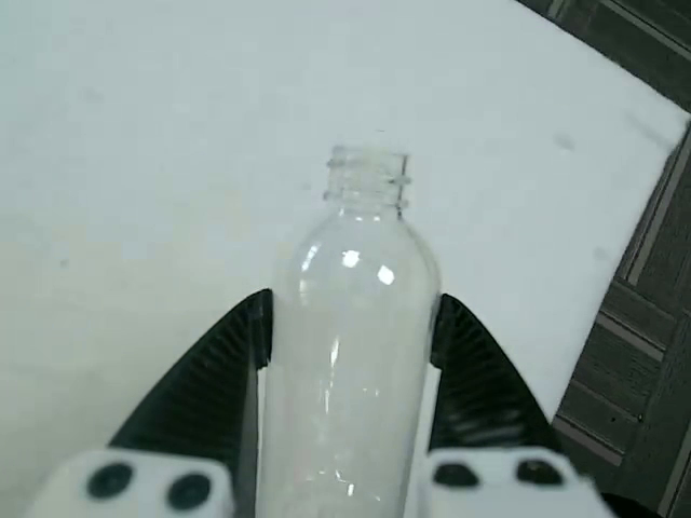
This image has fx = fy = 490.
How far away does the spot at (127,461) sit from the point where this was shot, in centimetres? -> 8
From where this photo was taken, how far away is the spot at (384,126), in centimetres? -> 26
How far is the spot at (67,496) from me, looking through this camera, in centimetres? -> 7
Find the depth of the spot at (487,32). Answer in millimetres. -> 286
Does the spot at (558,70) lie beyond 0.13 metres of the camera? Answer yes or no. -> yes
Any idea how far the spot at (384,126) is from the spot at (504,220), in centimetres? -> 8
